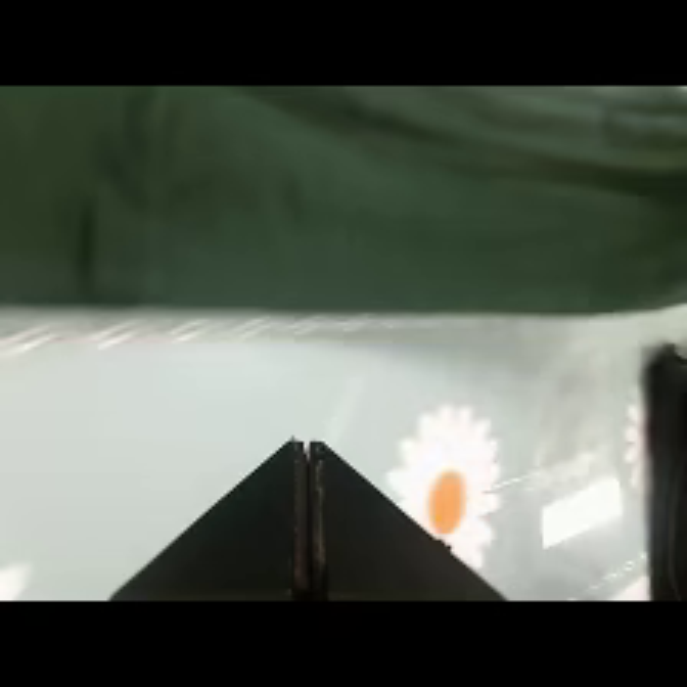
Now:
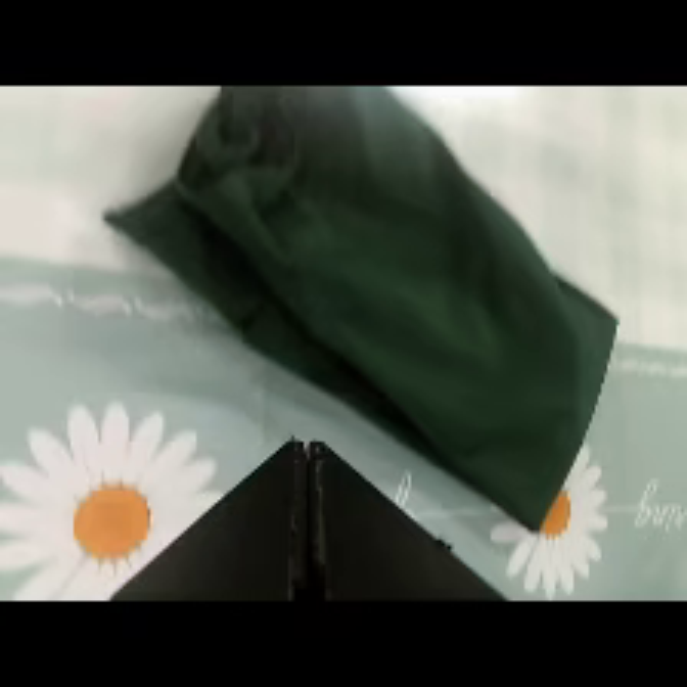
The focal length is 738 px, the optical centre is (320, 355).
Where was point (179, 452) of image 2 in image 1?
out of view
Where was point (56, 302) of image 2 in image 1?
out of view
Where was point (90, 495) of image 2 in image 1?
out of view
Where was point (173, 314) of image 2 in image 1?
out of view
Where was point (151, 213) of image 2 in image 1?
out of view
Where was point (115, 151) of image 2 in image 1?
out of view
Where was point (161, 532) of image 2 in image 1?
out of view
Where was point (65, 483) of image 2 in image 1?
out of view
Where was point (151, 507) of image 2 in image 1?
out of view
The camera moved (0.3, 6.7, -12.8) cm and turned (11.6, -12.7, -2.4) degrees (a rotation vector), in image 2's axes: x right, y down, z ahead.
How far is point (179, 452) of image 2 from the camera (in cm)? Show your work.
Same point in image 1: out of view, so can't triangulate
Depth ≈ 38.6 cm
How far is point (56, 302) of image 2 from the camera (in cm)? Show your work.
Same point in image 1: out of view, so can't triangulate
Depth ≈ 36.4 cm
